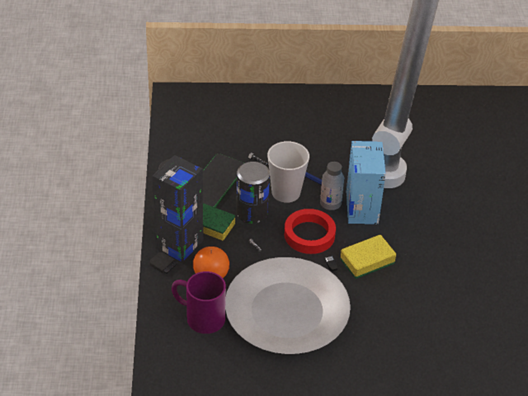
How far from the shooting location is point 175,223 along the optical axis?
7.553 ft

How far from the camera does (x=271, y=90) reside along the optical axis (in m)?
2.760

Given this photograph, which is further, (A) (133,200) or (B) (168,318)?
(A) (133,200)

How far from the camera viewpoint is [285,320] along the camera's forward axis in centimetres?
226.8

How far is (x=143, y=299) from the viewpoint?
229.9cm

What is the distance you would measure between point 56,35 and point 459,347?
2.485 meters

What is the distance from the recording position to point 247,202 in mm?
2406

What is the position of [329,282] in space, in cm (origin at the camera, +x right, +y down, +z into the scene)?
(12.9, 16.6, 232.3)

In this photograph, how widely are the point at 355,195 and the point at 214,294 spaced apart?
36.6cm

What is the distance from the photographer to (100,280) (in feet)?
11.350

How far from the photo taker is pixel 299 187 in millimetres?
2476

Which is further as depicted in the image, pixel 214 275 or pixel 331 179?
pixel 331 179

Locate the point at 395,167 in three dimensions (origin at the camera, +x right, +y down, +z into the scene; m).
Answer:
(0.281, -0.066, 2.520)

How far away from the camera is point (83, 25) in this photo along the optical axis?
4329 millimetres

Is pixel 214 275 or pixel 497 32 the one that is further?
pixel 497 32

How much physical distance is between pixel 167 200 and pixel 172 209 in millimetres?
21

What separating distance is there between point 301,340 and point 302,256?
0.222m

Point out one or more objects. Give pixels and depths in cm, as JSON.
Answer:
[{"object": "can", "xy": [252, 192], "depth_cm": 238.3}]
